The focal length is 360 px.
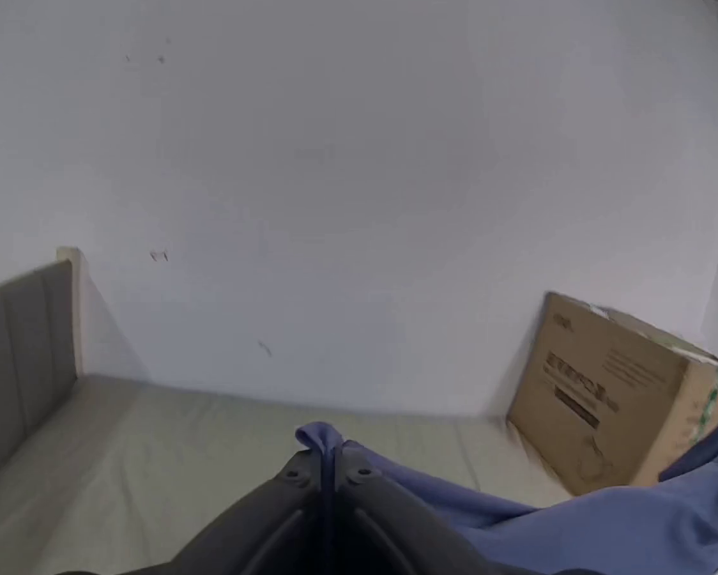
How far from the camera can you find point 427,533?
61 mm

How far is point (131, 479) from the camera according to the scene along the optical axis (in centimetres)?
58.1

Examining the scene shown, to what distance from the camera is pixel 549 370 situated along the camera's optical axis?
1121mm

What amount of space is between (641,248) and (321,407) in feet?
4.630

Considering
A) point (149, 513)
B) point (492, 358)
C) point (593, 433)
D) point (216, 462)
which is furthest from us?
point (492, 358)

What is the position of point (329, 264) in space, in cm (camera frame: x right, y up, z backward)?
(-8.0, 6.5, -100.3)

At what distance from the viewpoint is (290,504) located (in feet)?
0.241

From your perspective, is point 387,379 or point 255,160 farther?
point 387,379

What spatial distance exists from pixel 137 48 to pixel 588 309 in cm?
153.6

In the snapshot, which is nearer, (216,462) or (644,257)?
(216,462)

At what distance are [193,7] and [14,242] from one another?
34.81 inches

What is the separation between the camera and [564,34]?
3.164ft

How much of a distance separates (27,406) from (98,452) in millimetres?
212

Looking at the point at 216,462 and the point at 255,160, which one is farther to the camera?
the point at 255,160

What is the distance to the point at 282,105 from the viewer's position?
87.4cm

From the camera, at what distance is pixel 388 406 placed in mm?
1150

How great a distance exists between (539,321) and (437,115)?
0.773m

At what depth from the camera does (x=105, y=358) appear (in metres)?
0.921

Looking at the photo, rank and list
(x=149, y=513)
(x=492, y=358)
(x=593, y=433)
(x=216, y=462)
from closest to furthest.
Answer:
(x=149, y=513) → (x=216, y=462) → (x=593, y=433) → (x=492, y=358)

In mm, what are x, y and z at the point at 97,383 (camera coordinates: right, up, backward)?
(-767, -280, -860)

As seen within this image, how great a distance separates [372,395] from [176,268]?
2.333 ft

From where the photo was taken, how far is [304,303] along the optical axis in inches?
39.94

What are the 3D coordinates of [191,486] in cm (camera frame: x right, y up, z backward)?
(-34.2, -41.4, -62.4)
